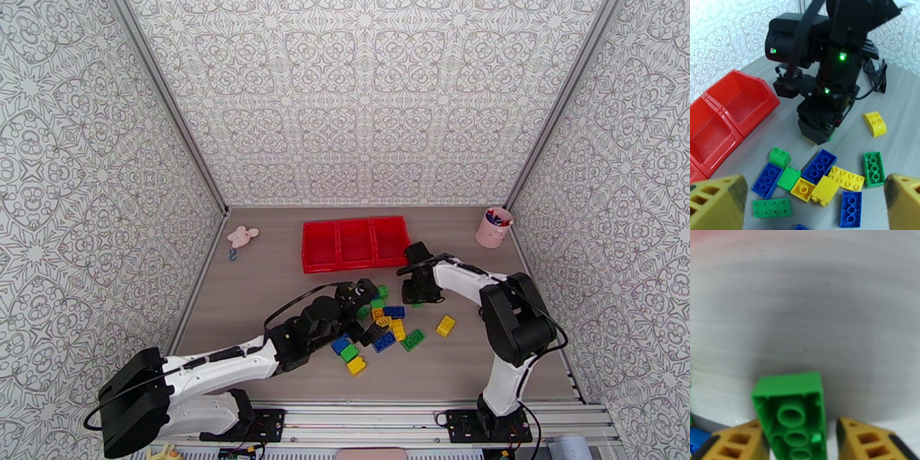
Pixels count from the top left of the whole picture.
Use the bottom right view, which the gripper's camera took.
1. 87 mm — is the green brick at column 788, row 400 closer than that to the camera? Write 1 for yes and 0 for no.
1
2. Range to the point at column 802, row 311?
About 75 mm
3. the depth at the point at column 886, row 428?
About 94 mm
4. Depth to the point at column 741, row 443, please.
About 70 mm
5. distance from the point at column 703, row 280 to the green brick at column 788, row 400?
About 81 mm
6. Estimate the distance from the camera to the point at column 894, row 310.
About 73 mm
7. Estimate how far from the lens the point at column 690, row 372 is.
About 87 mm
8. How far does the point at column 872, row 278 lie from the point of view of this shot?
About 69 mm
